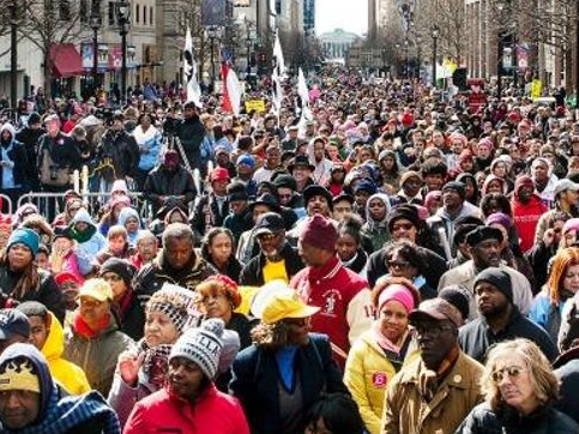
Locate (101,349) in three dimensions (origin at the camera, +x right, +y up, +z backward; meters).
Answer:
(-0.95, -0.67, -7.82)

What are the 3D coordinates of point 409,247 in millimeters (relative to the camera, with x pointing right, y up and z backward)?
(732, -187, -9420)

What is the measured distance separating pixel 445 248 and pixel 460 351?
5.69 metres

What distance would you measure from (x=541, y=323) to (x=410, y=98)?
47772mm

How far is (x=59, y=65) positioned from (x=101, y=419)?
6172 cm

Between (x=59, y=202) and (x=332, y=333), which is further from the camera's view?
(x=59, y=202)

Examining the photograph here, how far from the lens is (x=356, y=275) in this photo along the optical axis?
9.25 metres

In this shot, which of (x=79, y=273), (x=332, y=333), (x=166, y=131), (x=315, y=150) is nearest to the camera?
(x=332, y=333)

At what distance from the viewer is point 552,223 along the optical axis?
12.4 meters

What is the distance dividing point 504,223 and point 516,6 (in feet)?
143

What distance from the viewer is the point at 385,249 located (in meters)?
9.98

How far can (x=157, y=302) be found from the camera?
732 centimetres

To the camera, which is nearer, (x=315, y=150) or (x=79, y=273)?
(x=79, y=273)

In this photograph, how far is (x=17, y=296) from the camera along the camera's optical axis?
9264mm

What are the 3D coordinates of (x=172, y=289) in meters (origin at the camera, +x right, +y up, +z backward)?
(-0.58, -0.36, -7.60)

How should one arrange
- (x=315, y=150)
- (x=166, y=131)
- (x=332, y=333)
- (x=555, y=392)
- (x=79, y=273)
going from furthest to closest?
(x=166, y=131)
(x=315, y=150)
(x=79, y=273)
(x=332, y=333)
(x=555, y=392)

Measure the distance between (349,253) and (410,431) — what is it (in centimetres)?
426

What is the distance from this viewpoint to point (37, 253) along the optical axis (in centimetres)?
1114

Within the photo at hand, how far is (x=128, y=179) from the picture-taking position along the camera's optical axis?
827 inches

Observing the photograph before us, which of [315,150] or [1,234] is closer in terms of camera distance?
[1,234]

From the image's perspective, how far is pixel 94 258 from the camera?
12.7 metres

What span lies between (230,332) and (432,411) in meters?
1.03

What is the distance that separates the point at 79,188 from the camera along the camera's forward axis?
2167 cm
